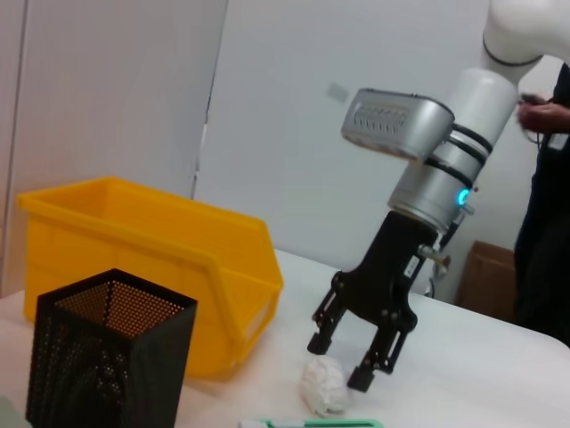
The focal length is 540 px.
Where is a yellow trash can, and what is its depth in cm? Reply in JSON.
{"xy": [151, 250], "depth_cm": 44.0}
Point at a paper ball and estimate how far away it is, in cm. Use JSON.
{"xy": [322, 385], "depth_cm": 45.6}
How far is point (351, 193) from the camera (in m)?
0.846
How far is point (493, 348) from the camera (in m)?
0.679
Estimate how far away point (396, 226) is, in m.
0.463
